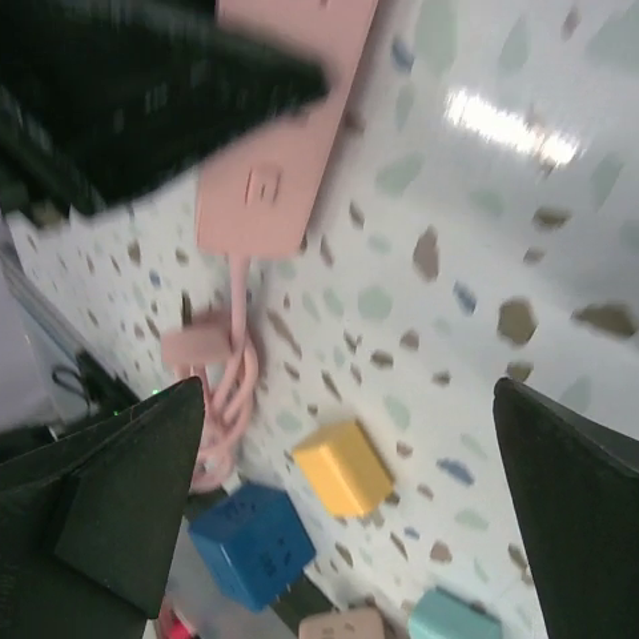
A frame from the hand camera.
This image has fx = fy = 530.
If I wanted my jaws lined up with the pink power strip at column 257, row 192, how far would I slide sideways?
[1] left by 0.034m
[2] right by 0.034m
1
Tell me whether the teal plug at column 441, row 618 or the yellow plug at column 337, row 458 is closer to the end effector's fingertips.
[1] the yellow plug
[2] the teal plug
1
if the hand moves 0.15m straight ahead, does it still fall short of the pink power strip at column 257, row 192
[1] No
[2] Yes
1
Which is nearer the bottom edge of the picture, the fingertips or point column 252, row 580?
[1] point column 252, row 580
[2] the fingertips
1
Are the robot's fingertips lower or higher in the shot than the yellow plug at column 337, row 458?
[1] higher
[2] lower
1
